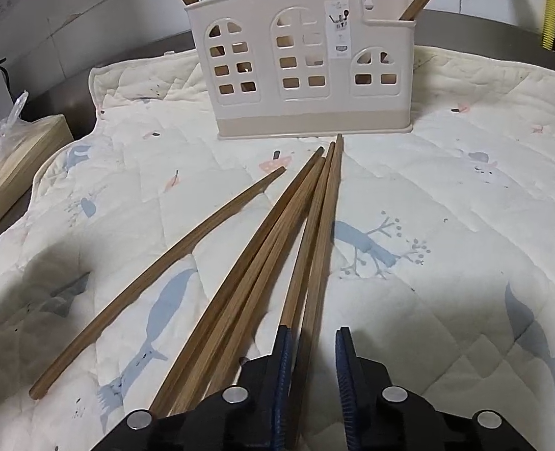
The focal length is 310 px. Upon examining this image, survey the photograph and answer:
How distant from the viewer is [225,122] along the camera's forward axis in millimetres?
296

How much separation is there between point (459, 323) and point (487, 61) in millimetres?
331

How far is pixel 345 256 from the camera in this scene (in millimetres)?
168

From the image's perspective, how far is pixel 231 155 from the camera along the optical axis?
10.99 inches

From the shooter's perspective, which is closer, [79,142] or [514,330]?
[514,330]

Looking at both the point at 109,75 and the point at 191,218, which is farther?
the point at 109,75

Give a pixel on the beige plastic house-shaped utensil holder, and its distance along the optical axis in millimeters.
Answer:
(306, 69), 242 millimeters

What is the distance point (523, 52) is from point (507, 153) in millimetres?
179

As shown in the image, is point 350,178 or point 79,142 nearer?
point 350,178

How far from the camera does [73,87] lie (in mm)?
444

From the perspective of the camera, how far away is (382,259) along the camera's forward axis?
16.1 cm

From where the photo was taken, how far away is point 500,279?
0.135 m

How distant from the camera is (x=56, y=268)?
211mm

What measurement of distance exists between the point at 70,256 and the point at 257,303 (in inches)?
7.02

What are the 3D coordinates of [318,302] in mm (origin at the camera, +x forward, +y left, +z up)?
(146, -20, -37)

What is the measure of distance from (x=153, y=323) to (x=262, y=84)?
0.694 ft

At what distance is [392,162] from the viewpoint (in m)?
0.230

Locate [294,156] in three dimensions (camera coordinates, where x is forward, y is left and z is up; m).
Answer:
(0.254, -0.014, 0.057)
